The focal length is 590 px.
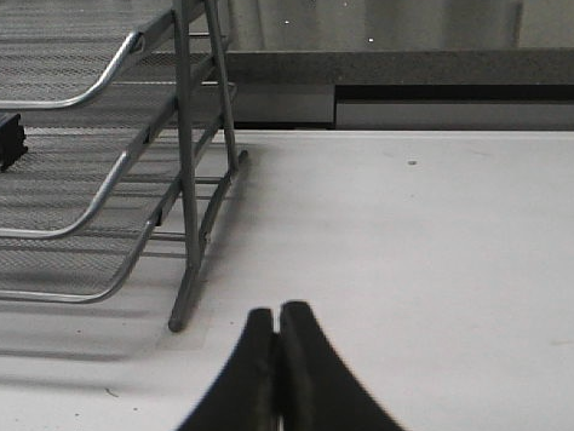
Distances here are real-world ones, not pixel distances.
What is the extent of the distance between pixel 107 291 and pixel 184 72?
152 mm

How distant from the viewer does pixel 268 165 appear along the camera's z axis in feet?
2.033

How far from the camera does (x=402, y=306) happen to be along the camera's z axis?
0.416m

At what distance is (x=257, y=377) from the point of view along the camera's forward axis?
0.086 meters

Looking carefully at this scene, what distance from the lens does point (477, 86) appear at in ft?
2.185

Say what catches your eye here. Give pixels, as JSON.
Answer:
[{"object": "rack", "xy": [70, 202]}]

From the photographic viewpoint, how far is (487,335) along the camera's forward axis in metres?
0.388

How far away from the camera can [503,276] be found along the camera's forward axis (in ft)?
1.452

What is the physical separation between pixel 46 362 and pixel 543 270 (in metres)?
0.349

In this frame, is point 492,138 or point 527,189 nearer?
point 527,189

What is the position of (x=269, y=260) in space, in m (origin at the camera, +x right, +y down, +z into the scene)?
(-0.014, 0.035, 0.468)

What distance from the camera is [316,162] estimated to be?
0.622 meters

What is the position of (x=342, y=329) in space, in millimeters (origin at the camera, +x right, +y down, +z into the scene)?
(36, 75, 397)

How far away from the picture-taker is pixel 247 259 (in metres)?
0.470

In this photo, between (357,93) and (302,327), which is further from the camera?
(357,93)

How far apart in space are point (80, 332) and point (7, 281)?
8.4 centimetres

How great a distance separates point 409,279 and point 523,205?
15.9cm

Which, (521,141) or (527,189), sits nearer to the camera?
(527,189)
